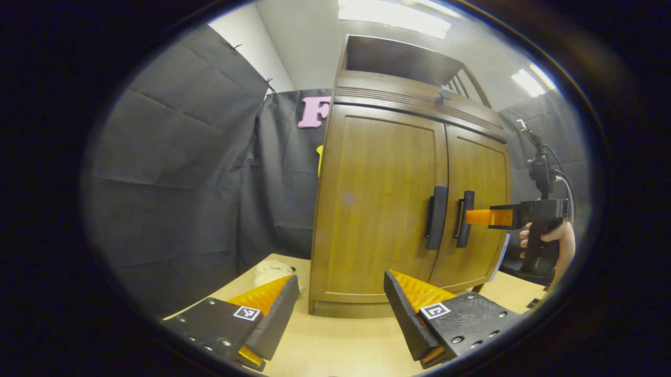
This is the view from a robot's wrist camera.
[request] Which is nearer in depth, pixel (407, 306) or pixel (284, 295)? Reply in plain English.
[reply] The closer one is pixel (407, 306).
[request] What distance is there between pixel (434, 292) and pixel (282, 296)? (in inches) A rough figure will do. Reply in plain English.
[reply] Approximately 4 in.
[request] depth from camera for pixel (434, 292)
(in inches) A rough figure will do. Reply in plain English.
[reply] I'd estimate 3 in.
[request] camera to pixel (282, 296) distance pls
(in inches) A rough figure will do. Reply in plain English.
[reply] The depth is 4 in.
